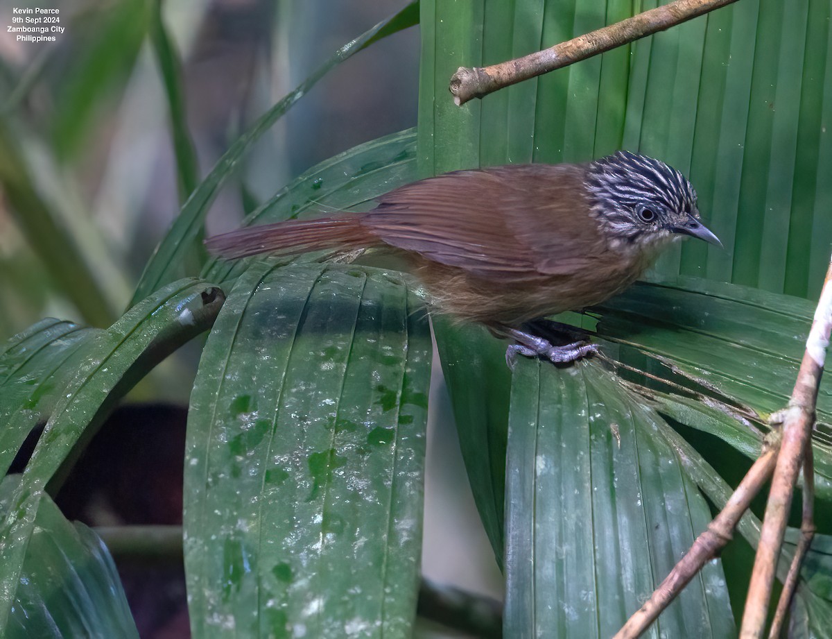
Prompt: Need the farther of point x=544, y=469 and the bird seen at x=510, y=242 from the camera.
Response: The bird seen at x=510, y=242

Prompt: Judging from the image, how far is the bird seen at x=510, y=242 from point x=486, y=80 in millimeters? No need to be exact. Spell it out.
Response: Sixty-four millimetres

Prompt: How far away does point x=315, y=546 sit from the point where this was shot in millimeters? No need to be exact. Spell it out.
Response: One hundred eighty-seven millimetres

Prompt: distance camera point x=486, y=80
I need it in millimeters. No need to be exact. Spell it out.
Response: Two hundred four millimetres

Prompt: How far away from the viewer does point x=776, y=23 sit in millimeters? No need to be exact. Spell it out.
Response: Two hundred fifty-five millimetres

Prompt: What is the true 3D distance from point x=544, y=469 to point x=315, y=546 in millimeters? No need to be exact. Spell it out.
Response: Fifty-two millimetres

